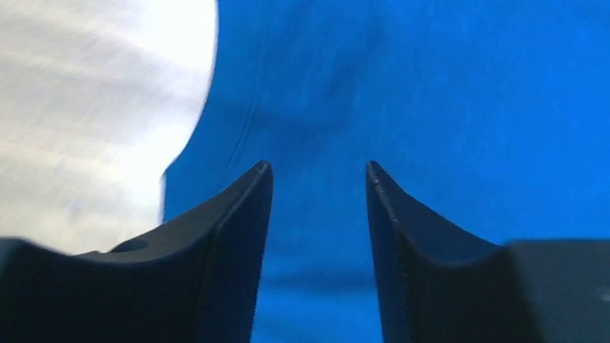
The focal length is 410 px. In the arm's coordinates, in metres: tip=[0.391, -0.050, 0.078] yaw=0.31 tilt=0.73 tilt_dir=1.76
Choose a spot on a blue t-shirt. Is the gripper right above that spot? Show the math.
Blue t-shirt: pixel (449, 24)
Going straight down, the gripper lands at: (308, 138)
Error right in the picture ~ 0.071 m
Error up in the picture ~ 0.058 m
Picture right, in the arm's axes = (cos(yaw), sin(yaw)) = (cos(0.31), sin(0.31)) = (0.952, 0.305)
Picture up, in the arm's axes = (-sin(yaw), cos(yaw)) = (-0.305, 0.952)
Move = error right * picture right + error up * picture up = 0.071 * (0.952, 0.305) + 0.058 * (-0.305, 0.952) = (0.050, 0.077) m
Goal = tip + move = (0.391, -0.050) + (0.050, 0.077) = (0.441, 0.027) m
Distance to move = sqrt(0.050**2 + 0.077**2) = 0.092 m
Lined up (within 0.02 m)? 0.092 >= 0.02, so no
